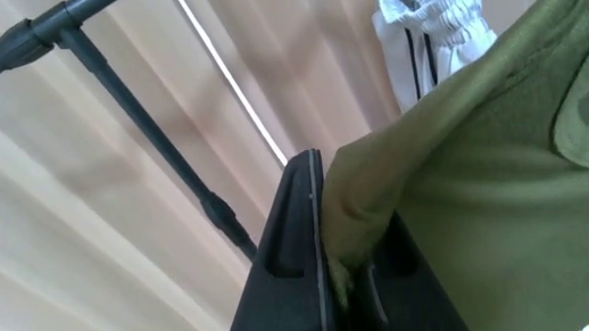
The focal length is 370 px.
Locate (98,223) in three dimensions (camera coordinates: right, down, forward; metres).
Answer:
(-0.394, 0.117, 0.733)

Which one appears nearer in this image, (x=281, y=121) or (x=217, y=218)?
(x=217, y=218)

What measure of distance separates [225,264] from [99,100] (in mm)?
452

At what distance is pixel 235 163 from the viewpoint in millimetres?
738

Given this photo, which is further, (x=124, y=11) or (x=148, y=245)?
(x=148, y=245)

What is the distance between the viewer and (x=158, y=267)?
0.83 metres

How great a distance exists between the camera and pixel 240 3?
58.9 centimetres

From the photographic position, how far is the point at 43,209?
0.69 m

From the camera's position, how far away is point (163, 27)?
57.6cm

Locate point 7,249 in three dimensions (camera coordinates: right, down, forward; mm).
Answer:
(-569, 167, 718)

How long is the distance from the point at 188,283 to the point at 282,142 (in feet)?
1.42

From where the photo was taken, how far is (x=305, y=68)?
662 millimetres

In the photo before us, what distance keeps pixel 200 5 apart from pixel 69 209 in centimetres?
45.8

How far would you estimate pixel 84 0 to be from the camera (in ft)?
1.33

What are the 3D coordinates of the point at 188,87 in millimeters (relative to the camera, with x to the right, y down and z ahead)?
(-182, -134, 637)

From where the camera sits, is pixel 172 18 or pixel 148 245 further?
pixel 148 245

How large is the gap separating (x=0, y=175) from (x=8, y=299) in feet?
1.05

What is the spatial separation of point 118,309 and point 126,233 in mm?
244

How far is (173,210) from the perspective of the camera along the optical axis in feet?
2.48

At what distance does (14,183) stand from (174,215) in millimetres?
283

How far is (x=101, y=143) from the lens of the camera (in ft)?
2.14
